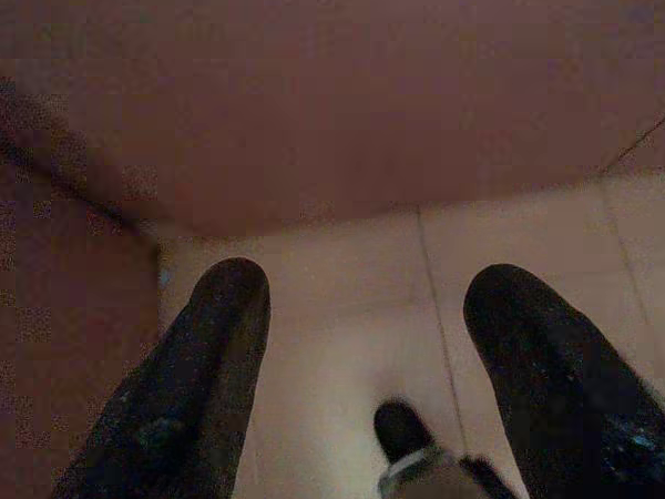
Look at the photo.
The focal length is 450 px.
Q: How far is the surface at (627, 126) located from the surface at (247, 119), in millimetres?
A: approx. 451 mm
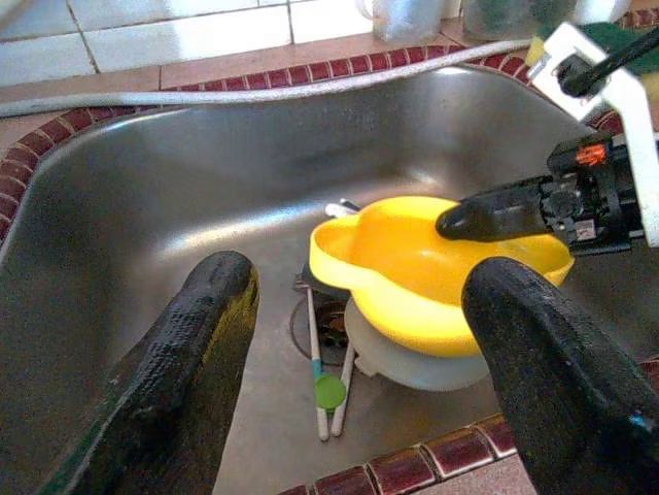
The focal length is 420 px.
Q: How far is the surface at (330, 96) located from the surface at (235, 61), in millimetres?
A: approx. 102 mm
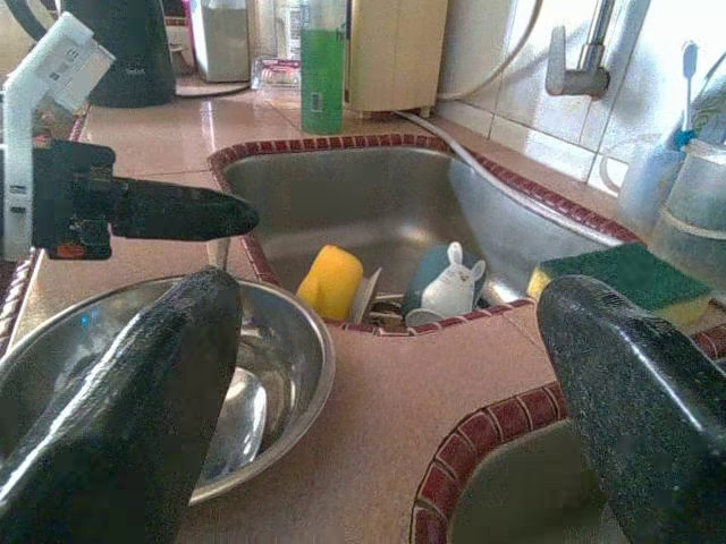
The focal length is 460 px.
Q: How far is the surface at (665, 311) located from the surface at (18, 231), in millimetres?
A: approx. 351 mm
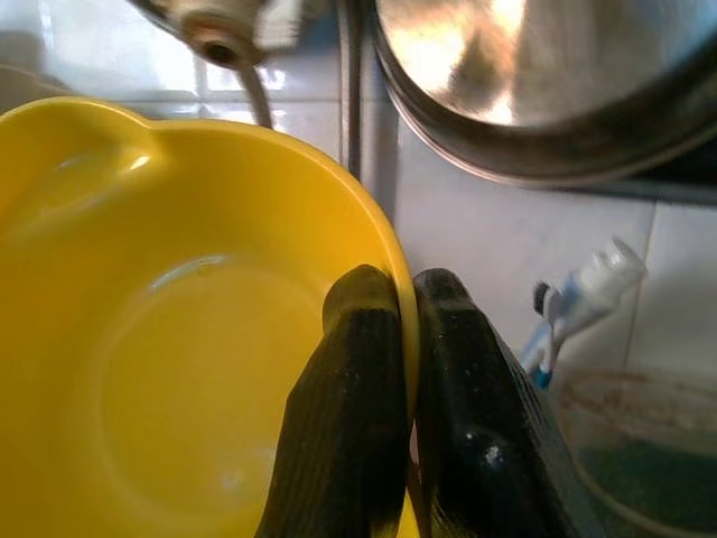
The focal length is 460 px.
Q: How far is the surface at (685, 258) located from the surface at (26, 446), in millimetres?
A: approx. 385 mm
